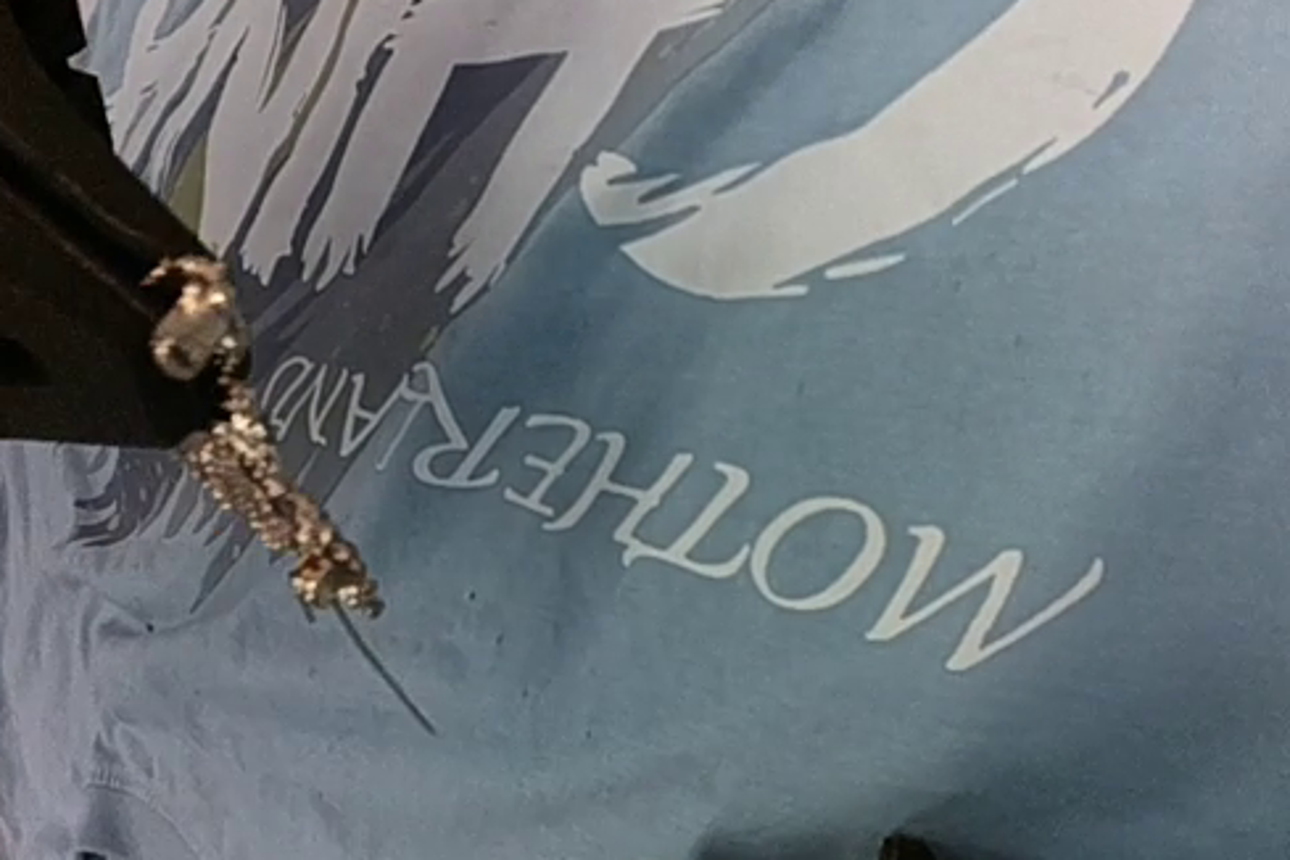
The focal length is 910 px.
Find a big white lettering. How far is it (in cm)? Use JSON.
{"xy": [798, 515], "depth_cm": 10.3}
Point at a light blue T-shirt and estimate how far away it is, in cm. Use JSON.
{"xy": [937, 325], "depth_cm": 9.8}
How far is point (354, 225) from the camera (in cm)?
15.5
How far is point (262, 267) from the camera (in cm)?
17.1
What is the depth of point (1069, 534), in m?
0.088
